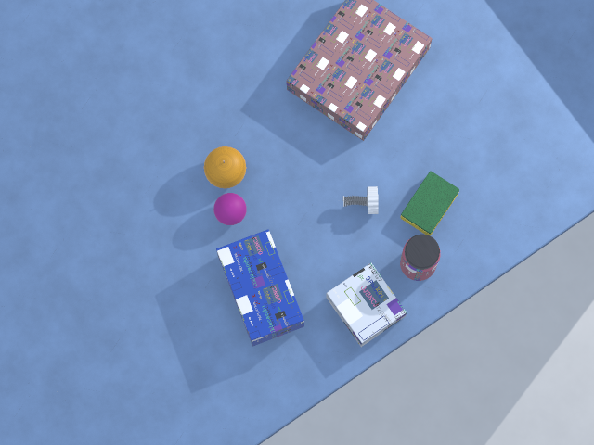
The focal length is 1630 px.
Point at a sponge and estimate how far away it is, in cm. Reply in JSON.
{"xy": [430, 203], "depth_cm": 281.1}
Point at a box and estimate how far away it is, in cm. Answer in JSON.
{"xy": [366, 304], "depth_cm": 275.5}
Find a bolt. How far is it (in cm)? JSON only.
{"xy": [365, 199], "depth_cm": 281.2}
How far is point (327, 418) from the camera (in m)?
3.389
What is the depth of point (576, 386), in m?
3.401
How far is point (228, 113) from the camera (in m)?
2.878
